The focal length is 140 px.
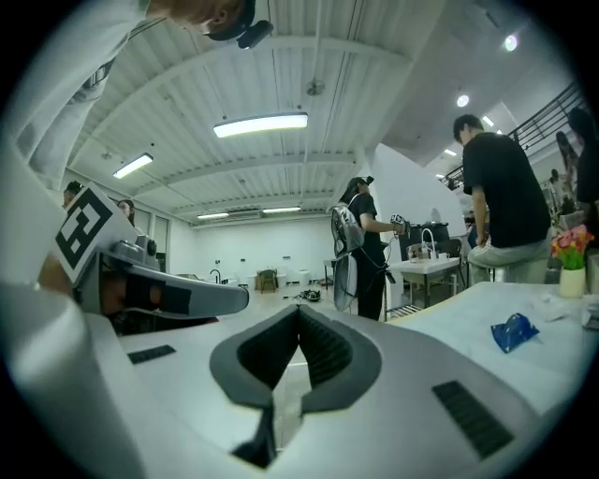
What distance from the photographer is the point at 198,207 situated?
3.933 metres

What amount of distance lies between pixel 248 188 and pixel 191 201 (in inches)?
71.47

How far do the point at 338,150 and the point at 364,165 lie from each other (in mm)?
647

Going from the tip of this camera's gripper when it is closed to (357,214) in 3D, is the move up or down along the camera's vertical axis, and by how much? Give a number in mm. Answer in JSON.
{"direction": "up", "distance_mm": 232}

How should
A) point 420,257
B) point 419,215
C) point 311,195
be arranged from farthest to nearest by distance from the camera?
point 311,195 → point 419,215 → point 420,257

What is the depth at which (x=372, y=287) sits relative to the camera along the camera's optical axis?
94.4 cm

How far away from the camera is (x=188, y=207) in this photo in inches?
153.57

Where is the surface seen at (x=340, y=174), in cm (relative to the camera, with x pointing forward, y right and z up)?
(315.5, 101.4, 150.5)

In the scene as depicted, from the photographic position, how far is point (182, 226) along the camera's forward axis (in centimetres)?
426.6

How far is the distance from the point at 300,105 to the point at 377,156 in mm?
1445

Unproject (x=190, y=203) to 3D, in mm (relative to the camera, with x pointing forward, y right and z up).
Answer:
(3735, -3358, 1051)

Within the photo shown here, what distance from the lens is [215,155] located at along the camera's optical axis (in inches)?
84.45

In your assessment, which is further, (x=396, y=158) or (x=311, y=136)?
(x=396, y=158)

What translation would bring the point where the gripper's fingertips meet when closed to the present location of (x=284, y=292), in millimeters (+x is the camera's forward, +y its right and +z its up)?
(3790, -366, -1541)

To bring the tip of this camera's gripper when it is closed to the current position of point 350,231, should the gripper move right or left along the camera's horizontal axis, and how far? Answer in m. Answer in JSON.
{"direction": "right", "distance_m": 0.401}

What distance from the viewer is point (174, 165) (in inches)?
81.07

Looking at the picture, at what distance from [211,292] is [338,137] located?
2705 mm

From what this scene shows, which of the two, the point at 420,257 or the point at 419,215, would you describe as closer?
the point at 420,257

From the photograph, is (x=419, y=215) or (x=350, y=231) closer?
(x=350, y=231)

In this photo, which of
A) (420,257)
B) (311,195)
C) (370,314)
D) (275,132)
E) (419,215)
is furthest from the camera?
(311,195)

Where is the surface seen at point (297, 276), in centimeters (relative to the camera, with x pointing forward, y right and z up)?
(464.6, -2.8, -132.8)

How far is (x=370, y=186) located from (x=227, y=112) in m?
2.291

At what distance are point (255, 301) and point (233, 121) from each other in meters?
3.397

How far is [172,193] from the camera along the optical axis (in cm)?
293.8

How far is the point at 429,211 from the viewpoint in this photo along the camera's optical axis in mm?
2691

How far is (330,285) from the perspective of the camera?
13.978 feet

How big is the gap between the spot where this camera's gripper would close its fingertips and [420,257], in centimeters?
178.5
